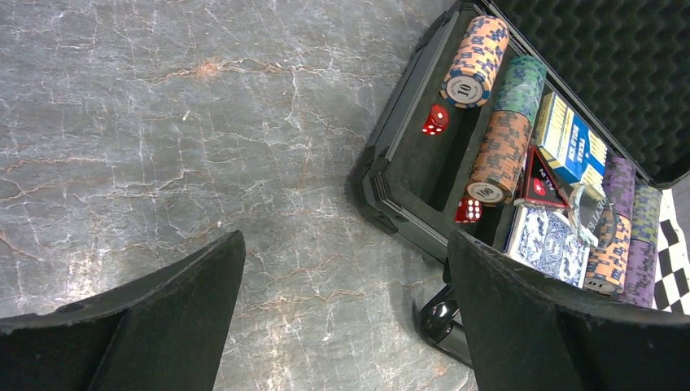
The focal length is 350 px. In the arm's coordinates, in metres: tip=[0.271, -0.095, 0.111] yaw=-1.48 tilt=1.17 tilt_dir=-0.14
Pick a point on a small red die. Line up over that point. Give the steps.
Small red die: pixel (437, 120)
Going straight down, the gripper lands at: (276, 255)
Gap right in the image: about 0.103 m
Gap up in the image: about 0.099 m
Image right, in the arm's axes = (cos(yaw), sin(yaw)) = (cos(-1.48), sin(-1.48)) = (0.091, -0.996)
Image up, in the arm's axes = (-sin(yaw), cos(yaw)) = (0.996, 0.091)
Move = gap right * image right + gap up * image up = 0.103 * (0.091, -0.996) + 0.099 * (0.996, 0.091) = (0.108, -0.094) m
Target = tip + move = (0.271, -0.095) + (0.108, -0.094) = (0.379, -0.189) m
Distance to move = sqrt(0.108^2 + (-0.094)^2) = 0.143 m
Lined up before moving (within 0.02 m)? 0.143 >= 0.02, so no
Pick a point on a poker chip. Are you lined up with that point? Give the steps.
Poker chip: pixel (496, 169)
Going straight down, the gripper lands at: (276, 255)
Gap right in the image: about 0.142 m
Gap up in the image: about 0.061 m
Image right, in the arm's axes = (cos(yaw), sin(yaw)) = (cos(-1.48), sin(-1.48)) = (0.091, -0.996)
Image up, in the arm's axes = (-sin(yaw), cos(yaw)) = (0.996, 0.091)
Move = gap right * image right + gap up * image up = 0.142 * (0.091, -0.996) + 0.061 * (0.996, 0.091) = (0.074, -0.136) m
Target = tip + move = (0.271, -0.095) + (0.074, -0.136) = (0.345, -0.231) m
Distance to move = sqrt(0.074^2 + (-0.136)^2) = 0.155 m
Lined up (within 0.02 m)? 0.155 >= 0.02, so no
